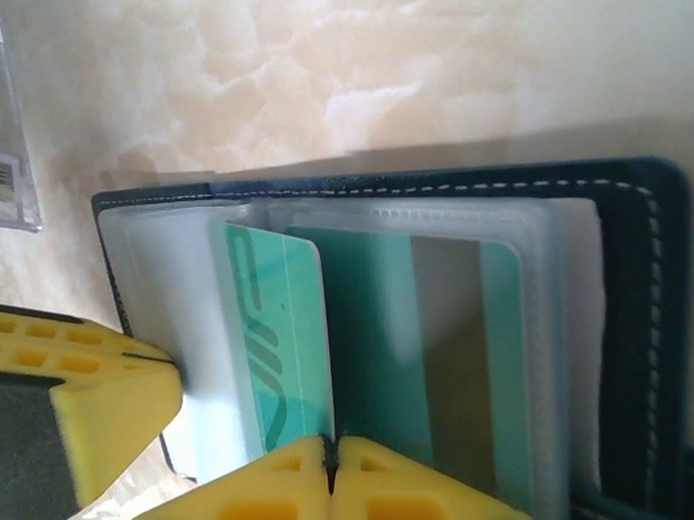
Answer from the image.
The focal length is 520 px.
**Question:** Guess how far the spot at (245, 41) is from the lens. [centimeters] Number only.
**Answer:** 11.1

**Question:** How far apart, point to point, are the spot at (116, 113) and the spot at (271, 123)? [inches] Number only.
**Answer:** 2.8

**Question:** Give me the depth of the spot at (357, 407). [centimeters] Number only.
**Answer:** 10.2

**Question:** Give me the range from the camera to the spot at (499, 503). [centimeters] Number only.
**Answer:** 6.7

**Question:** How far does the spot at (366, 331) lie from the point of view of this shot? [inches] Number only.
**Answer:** 3.7

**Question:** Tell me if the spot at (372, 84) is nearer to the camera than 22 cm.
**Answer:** Yes

